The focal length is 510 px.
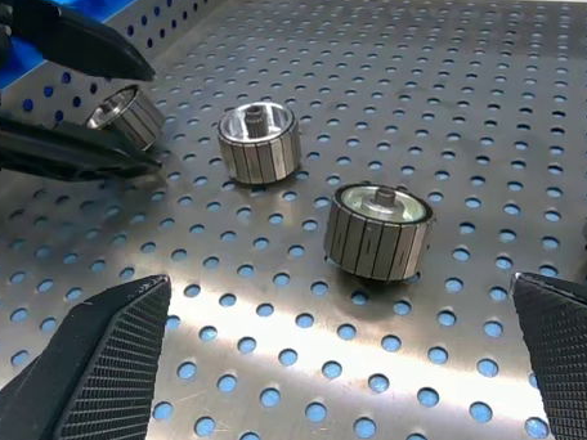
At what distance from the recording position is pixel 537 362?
0.310 feet

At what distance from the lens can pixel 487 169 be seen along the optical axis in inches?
9.90

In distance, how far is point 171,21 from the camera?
0.40 metres

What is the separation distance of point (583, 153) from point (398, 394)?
16.5 cm

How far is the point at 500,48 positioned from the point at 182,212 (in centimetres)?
24.0

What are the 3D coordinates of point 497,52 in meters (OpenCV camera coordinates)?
(0.133, -0.110, 0.338)

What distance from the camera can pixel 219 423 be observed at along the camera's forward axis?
0.548 feet

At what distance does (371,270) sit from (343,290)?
0.069 ft

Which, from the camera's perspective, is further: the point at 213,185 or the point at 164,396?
the point at 213,185

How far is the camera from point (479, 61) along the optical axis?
1.088 ft

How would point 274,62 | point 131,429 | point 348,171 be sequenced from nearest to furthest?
point 131,429 < point 348,171 < point 274,62

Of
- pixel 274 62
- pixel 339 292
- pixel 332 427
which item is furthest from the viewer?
pixel 274 62

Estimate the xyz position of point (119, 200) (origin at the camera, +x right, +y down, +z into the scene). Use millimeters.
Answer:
(-90, -10, 261)

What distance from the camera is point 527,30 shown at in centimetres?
35.8

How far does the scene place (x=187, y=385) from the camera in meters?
0.18

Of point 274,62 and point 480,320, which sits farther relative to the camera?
point 274,62

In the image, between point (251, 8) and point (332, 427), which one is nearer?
point (332, 427)

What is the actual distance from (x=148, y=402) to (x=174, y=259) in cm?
14.5

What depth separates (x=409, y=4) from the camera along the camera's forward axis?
1.354 feet

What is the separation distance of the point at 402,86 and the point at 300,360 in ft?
0.66

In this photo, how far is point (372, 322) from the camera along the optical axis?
19.1 centimetres

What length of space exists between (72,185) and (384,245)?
177 millimetres

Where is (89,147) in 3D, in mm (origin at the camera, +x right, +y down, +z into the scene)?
(-96, -34, 238)
